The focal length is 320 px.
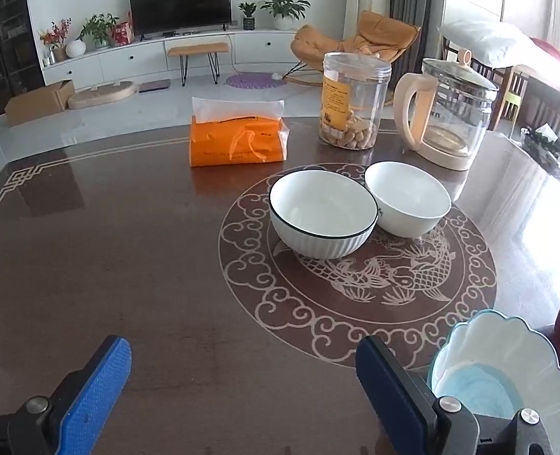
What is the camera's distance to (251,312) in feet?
0.935

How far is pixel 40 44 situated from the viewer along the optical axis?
185.2 cm

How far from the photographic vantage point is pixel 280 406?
0.221m

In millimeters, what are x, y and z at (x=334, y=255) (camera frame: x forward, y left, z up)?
(300, -53, -26)

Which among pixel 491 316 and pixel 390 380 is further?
pixel 491 316

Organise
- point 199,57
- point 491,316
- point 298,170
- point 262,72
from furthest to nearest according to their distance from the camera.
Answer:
point 262,72 > point 199,57 > point 298,170 > point 491,316

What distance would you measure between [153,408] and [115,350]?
0.160m

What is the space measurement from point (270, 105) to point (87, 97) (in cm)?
241.3

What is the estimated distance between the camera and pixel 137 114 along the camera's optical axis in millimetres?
1923

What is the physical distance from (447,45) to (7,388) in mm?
2845

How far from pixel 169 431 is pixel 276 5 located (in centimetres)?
292.9

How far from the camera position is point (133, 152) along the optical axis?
0.498m

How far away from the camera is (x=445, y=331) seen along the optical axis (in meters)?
0.279

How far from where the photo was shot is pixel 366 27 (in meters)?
2.060

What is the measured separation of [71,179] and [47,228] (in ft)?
0.392

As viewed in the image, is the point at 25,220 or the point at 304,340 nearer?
the point at 304,340

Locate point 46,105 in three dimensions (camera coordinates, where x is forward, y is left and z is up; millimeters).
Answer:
(1949, 1882, 1077)

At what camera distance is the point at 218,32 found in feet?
7.427

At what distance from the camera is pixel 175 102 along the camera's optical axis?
80.18 inches

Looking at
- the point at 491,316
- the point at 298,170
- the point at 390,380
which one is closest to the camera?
the point at 390,380

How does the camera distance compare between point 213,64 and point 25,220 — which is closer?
point 25,220

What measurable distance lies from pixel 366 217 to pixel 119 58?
2.736 meters

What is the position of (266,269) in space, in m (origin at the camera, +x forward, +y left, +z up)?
(0.326, 0.014, -0.043)
